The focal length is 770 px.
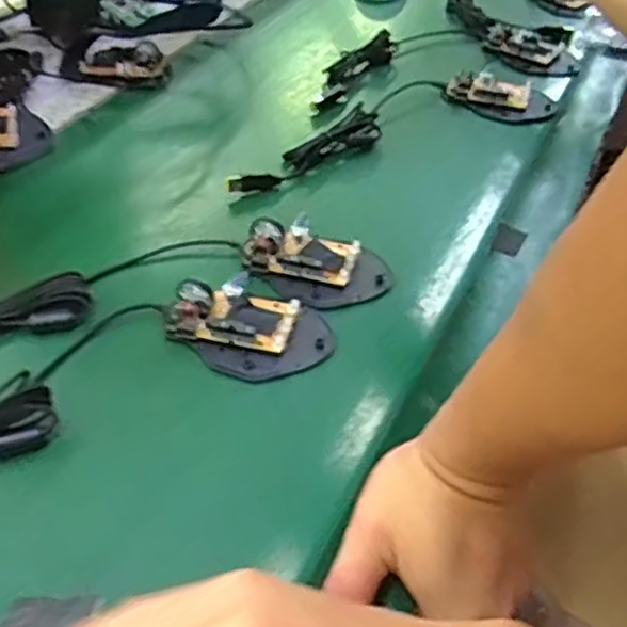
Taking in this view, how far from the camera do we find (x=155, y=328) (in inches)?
19.62

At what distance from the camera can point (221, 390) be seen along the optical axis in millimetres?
474

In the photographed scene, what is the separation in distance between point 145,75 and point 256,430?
0.447m

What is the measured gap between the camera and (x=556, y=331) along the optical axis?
27.2 centimetres

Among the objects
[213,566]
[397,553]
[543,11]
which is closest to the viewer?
[397,553]

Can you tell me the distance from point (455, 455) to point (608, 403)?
0.344 ft

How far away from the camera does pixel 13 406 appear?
0.433m

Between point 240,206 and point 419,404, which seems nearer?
point 419,404

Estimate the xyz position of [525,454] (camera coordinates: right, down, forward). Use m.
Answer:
(0.094, 0.063, 0.340)

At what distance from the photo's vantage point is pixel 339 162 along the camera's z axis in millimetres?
682

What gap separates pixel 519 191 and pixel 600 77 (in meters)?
0.237

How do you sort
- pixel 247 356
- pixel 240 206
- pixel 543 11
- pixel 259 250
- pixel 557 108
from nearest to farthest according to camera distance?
pixel 247 356
pixel 259 250
pixel 240 206
pixel 557 108
pixel 543 11

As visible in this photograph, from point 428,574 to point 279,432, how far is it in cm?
13.5

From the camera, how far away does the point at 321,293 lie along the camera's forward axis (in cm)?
53.6

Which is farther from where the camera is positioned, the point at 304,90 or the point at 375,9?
the point at 375,9

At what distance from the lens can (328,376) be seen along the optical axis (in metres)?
0.484

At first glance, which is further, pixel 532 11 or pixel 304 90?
pixel 532 11

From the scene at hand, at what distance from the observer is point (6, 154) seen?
0.653 meters

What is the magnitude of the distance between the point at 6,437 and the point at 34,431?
1.5 cm

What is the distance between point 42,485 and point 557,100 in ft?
1.921

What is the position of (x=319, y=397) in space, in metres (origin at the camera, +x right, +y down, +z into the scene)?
(0.004, 0.051, 0.475)

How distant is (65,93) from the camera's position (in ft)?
2.417

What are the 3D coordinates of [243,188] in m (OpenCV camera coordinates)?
(-0.056, -0.101, 0.621)
